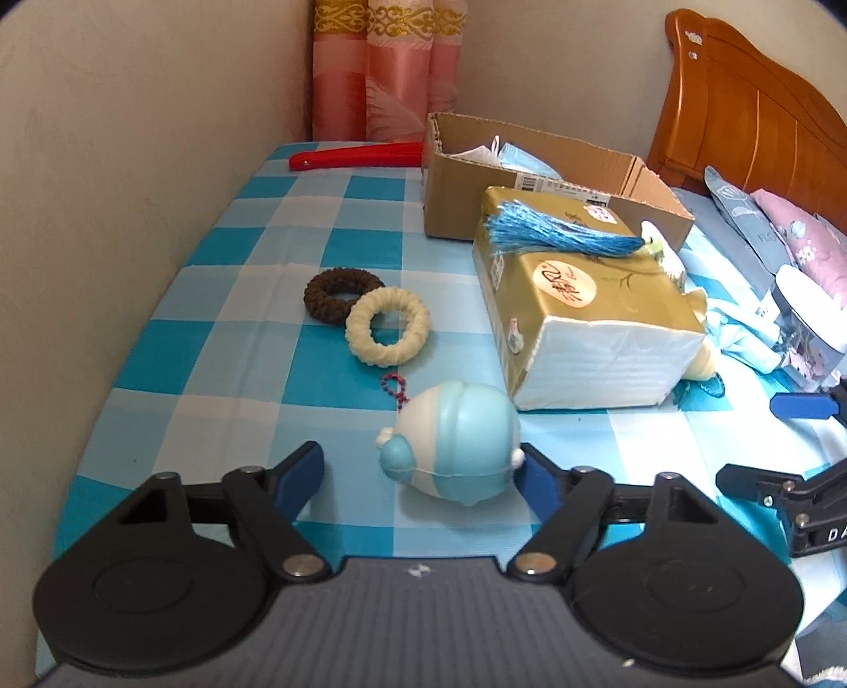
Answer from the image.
**Question:** How wide is the blue-and-white squishy toy, so I know how far to open the claw?
**Answer:** approx. 0.047 metres

**Question:** From this vantage point, how far off is the cardboard box located at [598, 175]?
**Answer:** approx. 0.359 metres

**Question:** closest to cam between the blue tassel located at [519, 228] and the red handle?
**Answer:** the blue tassel

